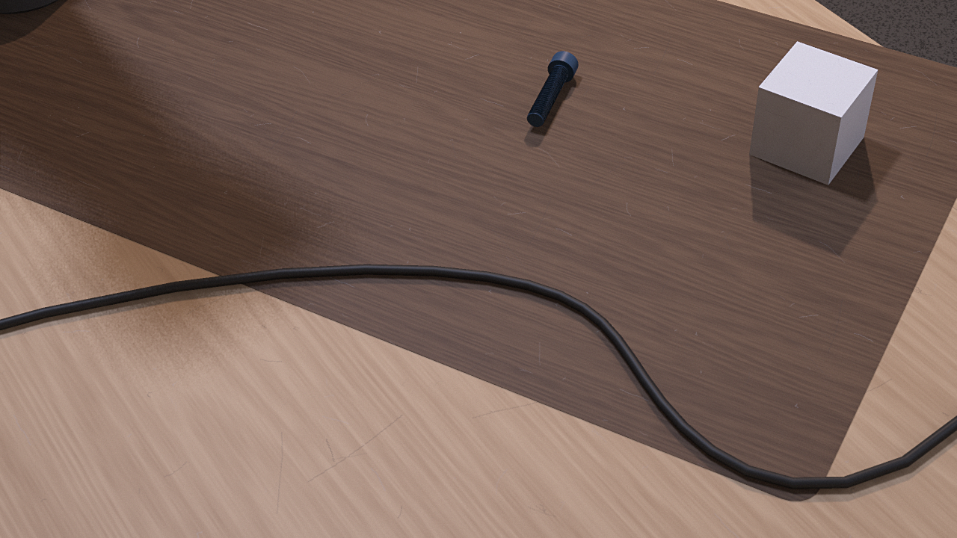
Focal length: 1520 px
Distance from camera to the block at x=812, y=112: does it exceed 1100mm? Answer in JSON.

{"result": false}

The point at x=336, y=528 to the point at x=114, y=204, how far? (in mm) Answer in JSON.

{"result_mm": 244}

I need to know if the bolt at x=552, y=86 is closer than 2000mm to the camera. Answer in JSON.

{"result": true}

What's the distance from my viewpoint to the point at x=611, y=63? (in mm) Answer in JSON.

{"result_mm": 871}

